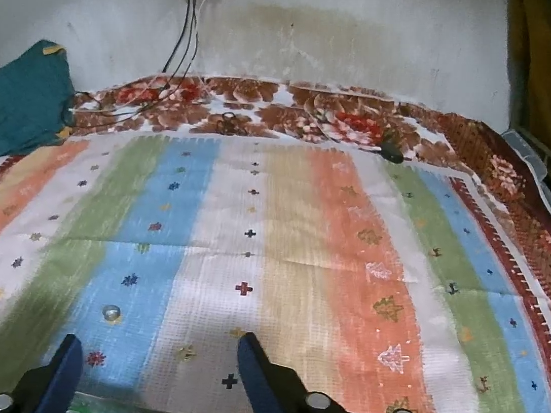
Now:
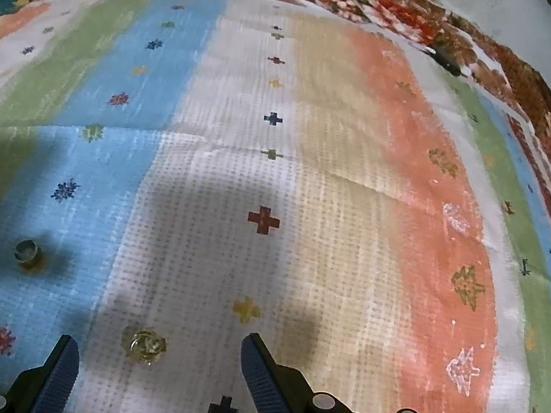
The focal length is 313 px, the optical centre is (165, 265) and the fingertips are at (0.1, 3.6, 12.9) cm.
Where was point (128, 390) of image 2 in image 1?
[175, 376]
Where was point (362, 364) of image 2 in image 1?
[309, 357]
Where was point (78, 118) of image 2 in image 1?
[130, 238]
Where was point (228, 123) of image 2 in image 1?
[223, 239]
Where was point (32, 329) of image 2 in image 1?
[117, 351]
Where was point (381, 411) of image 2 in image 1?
[326, 383]
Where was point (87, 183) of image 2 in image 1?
[144, 276]
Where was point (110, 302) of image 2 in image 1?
[162, 335]
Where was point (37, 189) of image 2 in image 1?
[111, 279]
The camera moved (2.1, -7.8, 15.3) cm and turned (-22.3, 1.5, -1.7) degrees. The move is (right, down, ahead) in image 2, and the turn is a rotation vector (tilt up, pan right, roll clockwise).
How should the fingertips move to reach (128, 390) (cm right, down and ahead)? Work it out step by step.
Same point in image 1: (175, 376)
Lens distortion: small
Corrected for the turn = (175, 376) rotated by (22.3, -1.5, 1.7) degrees = (165, 250)
Shift in y = 250 − 390 = -140 px
Pixels from centre = 250 − 265 = -15 px
Depth = (focal length × move down − pixels from centre × move ahead) ÷ shift = (313 × (-7.8) − (-15) × 15.3) ÷ (-140) = (-2441.4 − (-229.5)) ÷ (-140) = -2211.9 ÷ (-140) = 15.8 cm
Right of the camera ≈ -2.0 cm
Down from the camera ≈ 6.7 cm
Offset = (right, down, depth) − fingertips = (-2.0, 6.7, 15.8) − (0.1, 3.6, 12.9) = (-2.1, 3.1, 2.9) cm
Is that point where the fingertips would close? no
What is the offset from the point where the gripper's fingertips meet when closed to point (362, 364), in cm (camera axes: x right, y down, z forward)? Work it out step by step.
Same point in image 1: (309, 357)
Lens distortion: significant, but it mostly cancels in the depth
Corrected for the turn = (309, 357) rotated by (22.3, -1.5, 1.7) degrees = (293, 236)
Shift in y = 236 − 364 = -128 px
Pixels from centre = 236 − 265 = -29 px
Depth = (focal length × move down − pixels from centre × move ahead) ÷ shift = (313 × (-7.8) − (-29) × 15.3) ÷ (-128) = (-2441.4 − (-443.7)) ÷ (-128) = -1997.7 ÷ (-128) = 15.6 cm
Right of the camera ≈ 12.0 cm
Down from the camera ≈ 6.0 cm
Offset = (right, down, depth) − fingertips = (12.0, 6.0, 15.6) − (0.1, 3.6, 12.9) = (11.9, 2.4, 2.7) cm
Is that point where the fingertips would close? no
